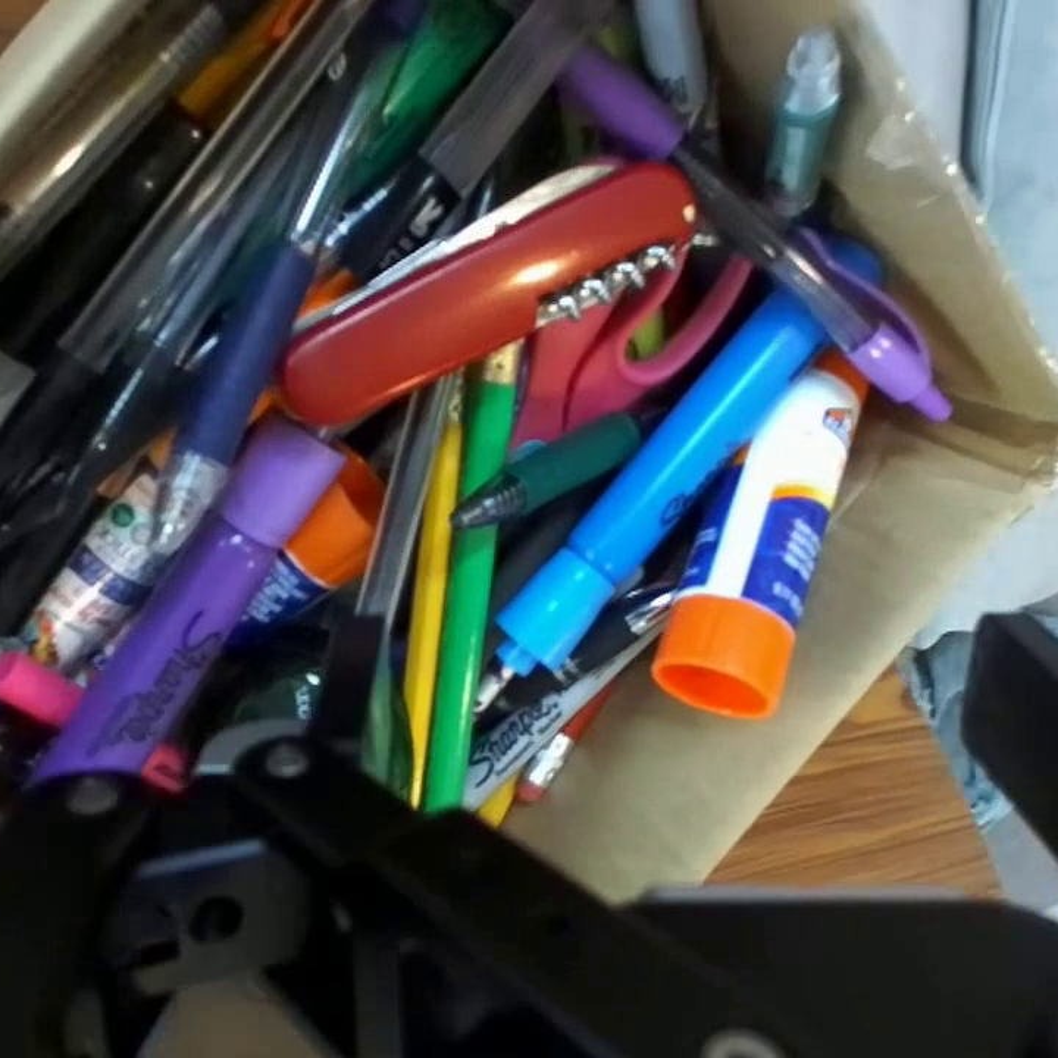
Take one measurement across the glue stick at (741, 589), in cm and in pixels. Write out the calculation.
True size: about 7.9 cm
Opposite edges: (707, 713), (803, 374)
Apparent size = sqrt((803 - 707)^2 + (713 - 374)^2) = 352 px
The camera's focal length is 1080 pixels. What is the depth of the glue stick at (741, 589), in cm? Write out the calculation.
Depth = focal length * true size / apparent size = 1080 * 7.9 / 352 = 24.2 cm
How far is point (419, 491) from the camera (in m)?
0.211
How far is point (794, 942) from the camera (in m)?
0.091
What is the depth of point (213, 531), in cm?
20.0
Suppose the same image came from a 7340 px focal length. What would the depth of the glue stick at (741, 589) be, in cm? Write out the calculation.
Depth = focal length * true size / apparent size = 7340 * 7.9 / 352 = 164.7 cm
